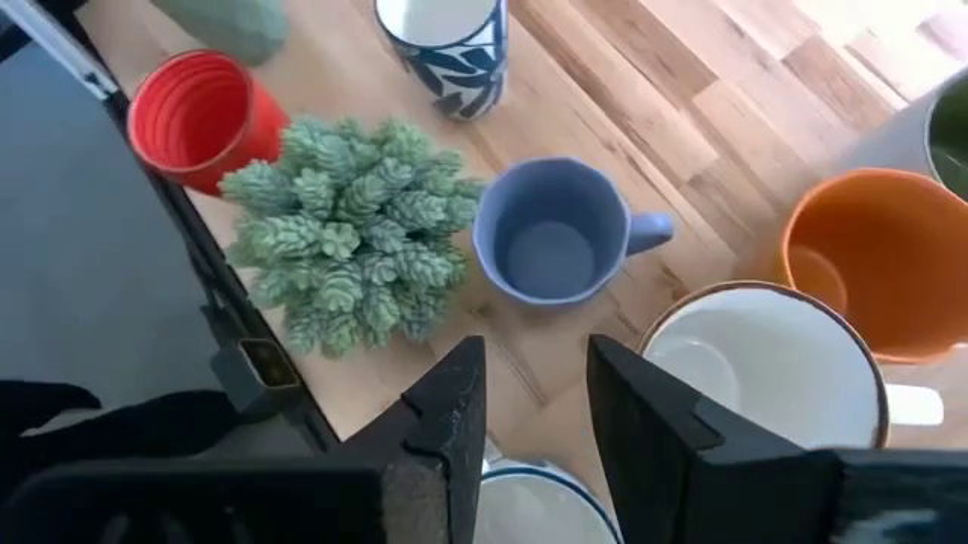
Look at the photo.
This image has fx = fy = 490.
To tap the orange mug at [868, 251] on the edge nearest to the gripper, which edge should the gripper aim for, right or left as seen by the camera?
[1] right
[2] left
[2]
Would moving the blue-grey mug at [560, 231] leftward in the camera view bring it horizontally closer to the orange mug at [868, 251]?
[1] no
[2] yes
[1]
